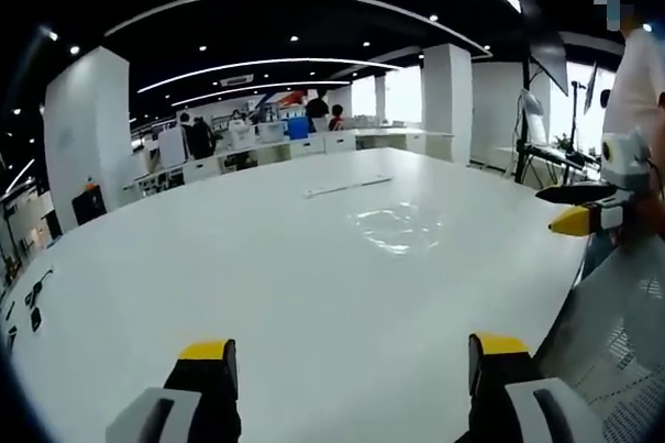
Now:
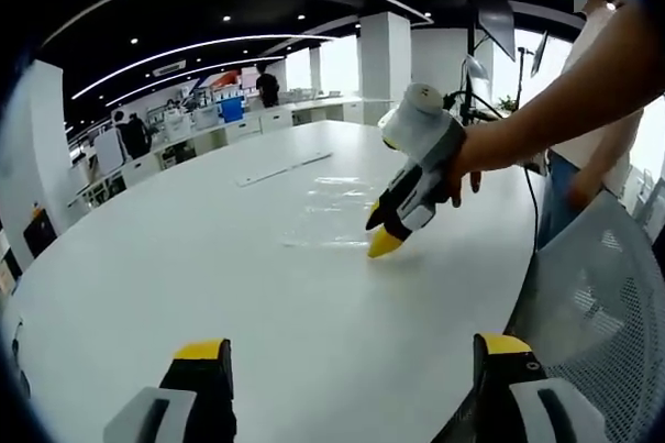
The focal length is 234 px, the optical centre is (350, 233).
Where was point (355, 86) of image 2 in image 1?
[418, 117]
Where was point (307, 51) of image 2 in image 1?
[372, 78]
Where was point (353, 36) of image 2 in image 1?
[417, 67]
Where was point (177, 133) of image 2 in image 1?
[241, 142]
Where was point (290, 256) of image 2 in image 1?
[341, 263]
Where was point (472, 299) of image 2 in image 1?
[509, 323]
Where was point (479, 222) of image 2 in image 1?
[526, 253]
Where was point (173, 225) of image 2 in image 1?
[230, 221]
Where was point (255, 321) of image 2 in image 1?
[296, 314]
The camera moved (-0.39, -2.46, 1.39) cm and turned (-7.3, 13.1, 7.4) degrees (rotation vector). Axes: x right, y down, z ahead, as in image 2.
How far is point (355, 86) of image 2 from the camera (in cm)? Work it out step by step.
Same point in image 1: (418, 117)
Lens distortion: too large to triangulate
Depth ≈ 440.1 cm
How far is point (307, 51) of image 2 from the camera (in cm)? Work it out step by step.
Same point in image 1: (372, 78)
Lens distortion: too large to triangulate
Depth ≈ 478.6 cm
